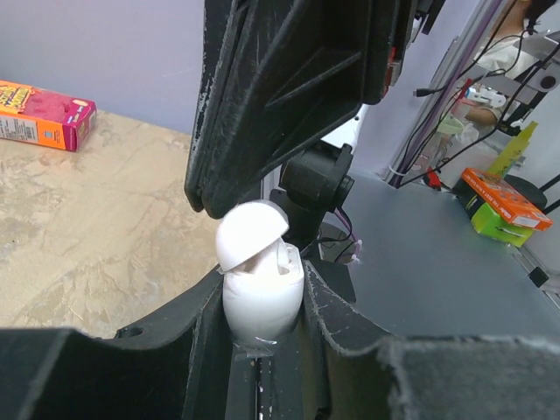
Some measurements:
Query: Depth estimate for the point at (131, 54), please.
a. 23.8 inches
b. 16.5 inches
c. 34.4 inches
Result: a
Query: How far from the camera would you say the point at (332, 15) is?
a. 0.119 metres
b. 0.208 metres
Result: a
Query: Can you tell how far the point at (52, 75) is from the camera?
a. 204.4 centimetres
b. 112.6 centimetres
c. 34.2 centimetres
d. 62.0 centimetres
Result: d
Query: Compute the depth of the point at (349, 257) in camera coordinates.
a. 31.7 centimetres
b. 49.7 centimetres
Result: b
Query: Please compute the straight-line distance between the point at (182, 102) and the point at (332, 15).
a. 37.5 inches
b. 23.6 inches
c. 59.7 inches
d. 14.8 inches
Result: b
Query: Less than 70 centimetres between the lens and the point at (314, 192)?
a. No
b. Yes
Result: b
